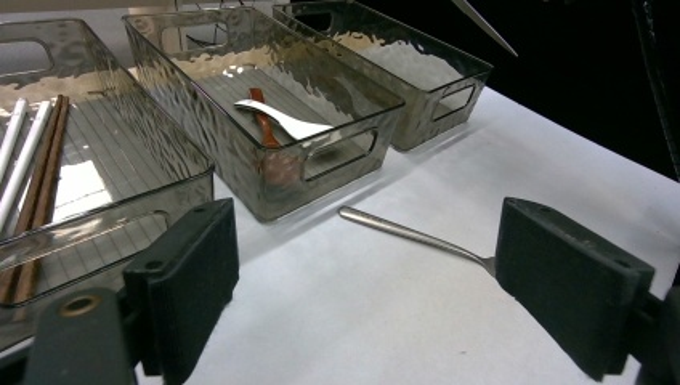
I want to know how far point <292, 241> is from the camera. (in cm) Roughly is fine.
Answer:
28 centimeters.
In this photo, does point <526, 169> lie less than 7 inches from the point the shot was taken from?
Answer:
No.
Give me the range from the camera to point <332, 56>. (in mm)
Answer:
365 millimeters.
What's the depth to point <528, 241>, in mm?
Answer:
83 millimeters.
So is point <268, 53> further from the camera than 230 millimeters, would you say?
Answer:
Yes.
